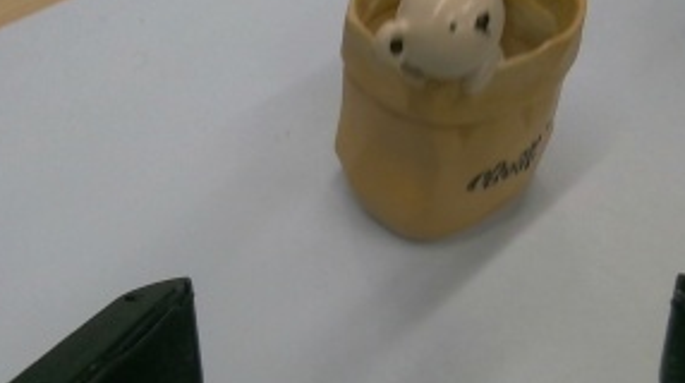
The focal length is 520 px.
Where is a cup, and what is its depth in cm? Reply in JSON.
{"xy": [453, 125], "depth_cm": 15.8}
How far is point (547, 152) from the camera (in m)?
0.236
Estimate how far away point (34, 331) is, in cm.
19.0
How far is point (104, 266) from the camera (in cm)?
20.4
